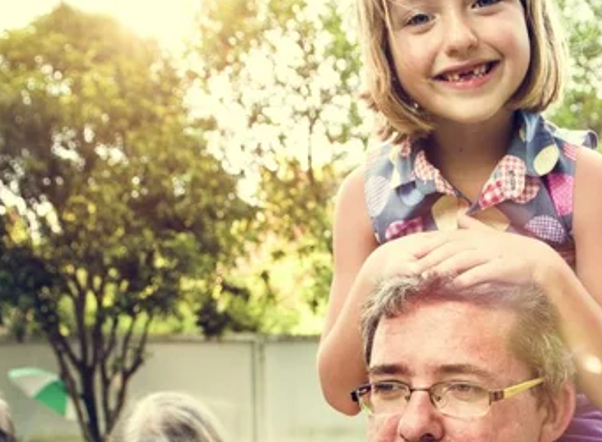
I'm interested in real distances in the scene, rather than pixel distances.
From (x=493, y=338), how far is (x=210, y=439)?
6.87 ft

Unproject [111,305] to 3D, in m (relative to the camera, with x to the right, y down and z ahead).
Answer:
(-2.65, 1.19, 15.45)

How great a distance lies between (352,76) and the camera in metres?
11.2

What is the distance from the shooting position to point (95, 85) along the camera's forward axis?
14.7 meters

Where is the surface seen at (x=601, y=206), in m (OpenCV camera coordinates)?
(0.47, -0.02, 1.68)

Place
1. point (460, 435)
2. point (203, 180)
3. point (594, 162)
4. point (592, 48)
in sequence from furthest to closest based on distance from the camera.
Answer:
point (203, 180) → point (592, 48) → point (594, 162) → point (460, 435)

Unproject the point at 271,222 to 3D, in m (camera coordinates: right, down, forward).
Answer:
(-0.35, 0.02, 13.36)

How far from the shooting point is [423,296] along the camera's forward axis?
4.93 feet

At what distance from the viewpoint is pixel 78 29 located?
50.5 ft

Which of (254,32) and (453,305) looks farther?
(254,32)

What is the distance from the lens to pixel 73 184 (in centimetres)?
1500

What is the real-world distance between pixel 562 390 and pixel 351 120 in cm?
986

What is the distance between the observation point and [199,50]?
45.5 feet

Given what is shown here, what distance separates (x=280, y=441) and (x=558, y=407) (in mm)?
14640

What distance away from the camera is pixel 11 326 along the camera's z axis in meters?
16.2

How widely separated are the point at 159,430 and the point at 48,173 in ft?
39.8

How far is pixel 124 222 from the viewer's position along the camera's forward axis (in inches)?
579

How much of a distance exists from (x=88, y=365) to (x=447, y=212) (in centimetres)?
1540

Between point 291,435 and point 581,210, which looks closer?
point 581,210

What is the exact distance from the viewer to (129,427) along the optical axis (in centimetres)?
348

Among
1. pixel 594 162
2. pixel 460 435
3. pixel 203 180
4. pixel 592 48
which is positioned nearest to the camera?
pixel 460 435

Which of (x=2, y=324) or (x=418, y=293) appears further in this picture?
(x=2, y=324)

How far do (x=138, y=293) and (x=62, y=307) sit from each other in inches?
70.4
